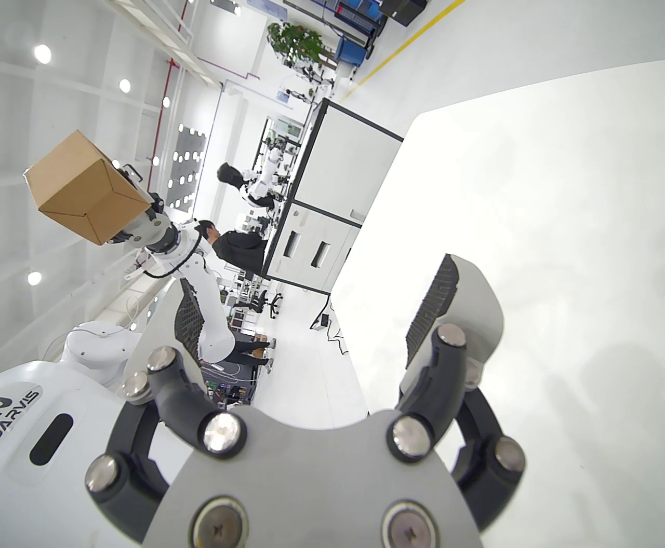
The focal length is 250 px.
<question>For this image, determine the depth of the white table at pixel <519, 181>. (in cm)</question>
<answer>31.8 centimetres.</answer>
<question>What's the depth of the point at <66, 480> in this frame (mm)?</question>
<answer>It's roughly 260 millimetres from the lens.</answer>
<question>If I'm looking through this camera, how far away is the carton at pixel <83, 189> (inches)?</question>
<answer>Roughly 10.1 inches.</answer>
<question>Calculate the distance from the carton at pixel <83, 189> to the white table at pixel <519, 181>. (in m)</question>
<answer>My estimate is 0.524 metres.</answer>
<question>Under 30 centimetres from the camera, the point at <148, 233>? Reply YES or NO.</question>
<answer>NO</answer>
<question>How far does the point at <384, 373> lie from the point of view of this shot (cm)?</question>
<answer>I'd estimate 46.0 centimetres.</answer>
